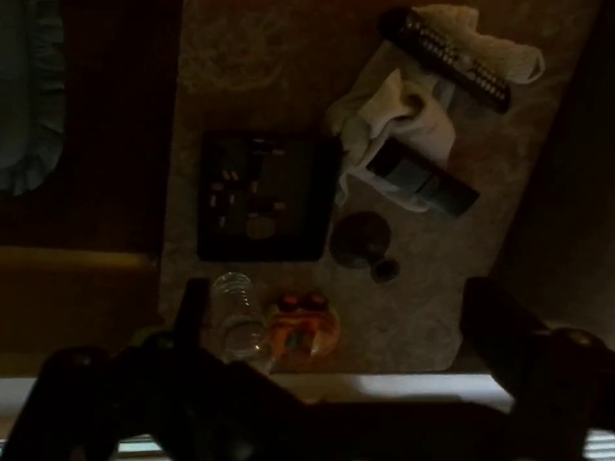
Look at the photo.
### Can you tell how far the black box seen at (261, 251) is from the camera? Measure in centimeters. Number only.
63.8

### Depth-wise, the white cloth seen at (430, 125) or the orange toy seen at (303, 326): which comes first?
white cloth

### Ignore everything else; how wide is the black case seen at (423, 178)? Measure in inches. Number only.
2.0

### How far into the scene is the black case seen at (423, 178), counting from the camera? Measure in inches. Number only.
24.6

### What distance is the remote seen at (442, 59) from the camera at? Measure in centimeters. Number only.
54.8

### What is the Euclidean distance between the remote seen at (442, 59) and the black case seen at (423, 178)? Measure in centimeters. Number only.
15.1

